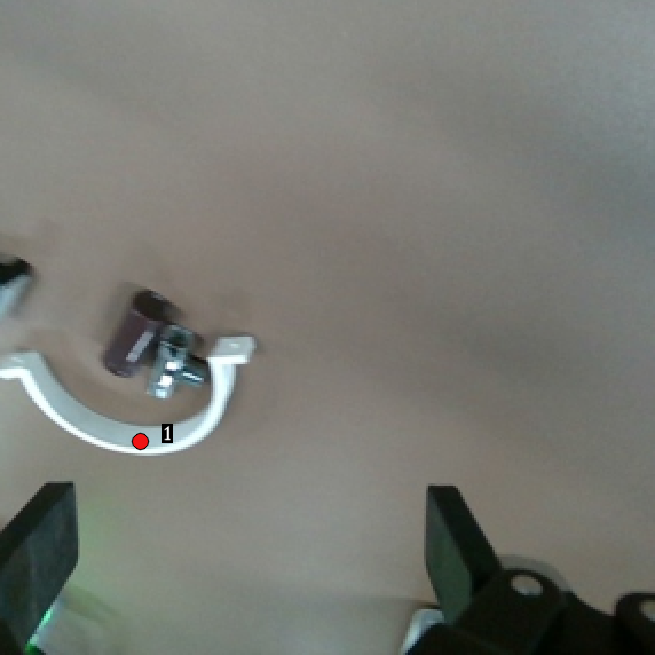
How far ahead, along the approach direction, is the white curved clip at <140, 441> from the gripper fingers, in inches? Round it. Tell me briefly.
Something like 12 inches.
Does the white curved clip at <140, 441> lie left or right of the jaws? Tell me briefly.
Looks like left.
